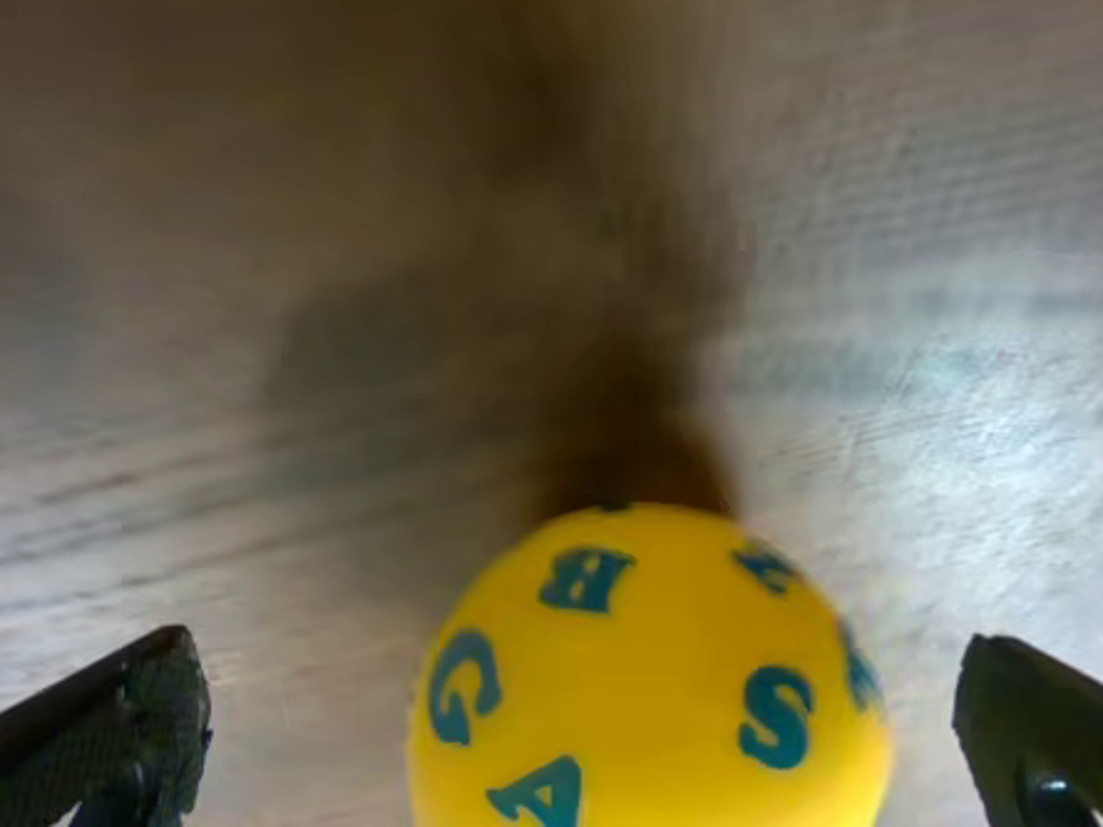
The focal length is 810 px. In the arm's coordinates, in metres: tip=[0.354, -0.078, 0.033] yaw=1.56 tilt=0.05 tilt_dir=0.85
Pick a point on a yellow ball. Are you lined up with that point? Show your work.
Yellow ball: at (652, 694)
Where the gripper would land: (589, 672)
Gap right in the picture ≈ 0.007 m
Gap up in the picture ≈ 0.003 m
Picture right, in the arm's axes = (cos(yaw), sin(yaw)) = (cos(1.56), sin(1.56)) = (0.011, 1.000)
Picture up, in the arm's axes = (-sin(yaw), cos(yaw)) = (-1.000, 0.011)
Move = gap right × picture right + gap up × picture up = 0.007 × (0.011, 1.000) + 0.003 × (-1.000, 0.011) = (-0.003, 0.007) m
Target = tip + move = (0.354, -0.078) + (-0.003, 0.007) = (0.351, -0.071) m
Distance to move = √((-0.003)² + 0.007²) = 0.008 m
Lined up (within 0.02 m)? 0.008 < 0.02, so yes
